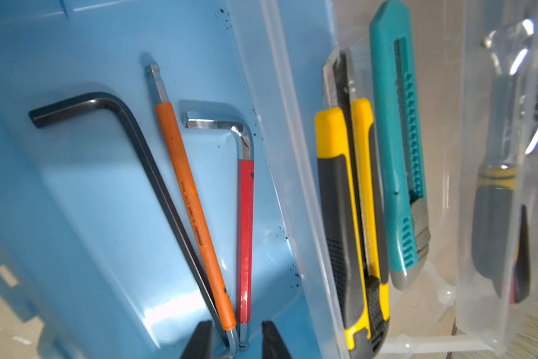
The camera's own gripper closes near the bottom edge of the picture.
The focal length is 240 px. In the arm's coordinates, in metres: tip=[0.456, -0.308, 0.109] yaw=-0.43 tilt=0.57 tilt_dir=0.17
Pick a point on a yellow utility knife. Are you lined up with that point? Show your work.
Yellow utility knife: at (345, 131)
Going straight down, the gripper lands at: (177, 260)
Offset right in the image: about 0.054 m
Offset up in the image: about 0.077 m
Image right, in the arm's axes = (cos(yaw), sin(yaw)) = (cos(-0.43), sin(-0.43)) = (0.909, -0.417)
Image up, in the arm's axes = (-sin(yaw), cos(yaw)) = (0.417, 0.909)
Move = offset right * image right + offset up * image up = 0.054 * (0.909, -0.417) + 0.077 * (0.417, 0.909) = (0.081, 0.047) m
Target = tip + move = (0.456, -0.308) + (0.081, 0.047) = (0.537, -0.261) m
Distance to move = sqrt(0.081^2 + 0.047^2) = 0.094 m
Lined up (within 0.02 m)? 0.094 >= 0.02, so no
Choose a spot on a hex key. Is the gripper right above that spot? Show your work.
Hex key: at (61, 111)
Going straight down, the gripper lands at: (177, 260)
Offset right in the image: about -0.057 m
Offset up in the image: about 0.089 m
Image right, in the arm's axes = (cos(yaw), sin(yaw)) = (cos(-0.43), sin(-0.43)) = (0.909, -0.417)
Image up, in the arm's axes = (-sin(yaw), cos(yaw)) = (0.417, 0.909)
Move = offset right * image right + offset up * image up = -0.057 * (0.909, -0.417) + 0.089 * (0.417, 0.909) = (-0.015, 0.105) m
Target = tip + move = (0.456, -0.308) + (-0.015, 0.105) = (0.441, -0.203) m
Distance to move = sqrt((-0.015)^2 + 0.105^2) = 0.106 m
Lined up (within 0.02 m)? 0.106 >= 0.02, so no
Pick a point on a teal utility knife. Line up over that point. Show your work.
Teal utility knife: at (394, 80)
Going straight down, the gripper lands at: (177, 260)
Offset right in the image: about 0.093 m
Offset up in the image: about 0.104 m
Image right, in the arm's axes = (cos(yaw), sin(yaw)) = (cos(-0.43), sin(-0.43)) = (0.909, -0.417)
Image up, in the arm's axes = (-sin(yaw), cos(yaw)) = (0.417, 0.909)
Move = offset right * image right + offset up * image up = 0.093 * (0.909, -0.417) + 0.104 * (0.417, 0.909) = (0.128, 0.056) m
Target = tip + move = (0.456, -0.308) + (0.128, 0.056) = (0.584, -0.252) m
Distance to move = sqrt(0.128^2 + 0.056^2) = 0.140 m
Already lined up (within 0.02 m)? 0.140 >= 0.02, so no
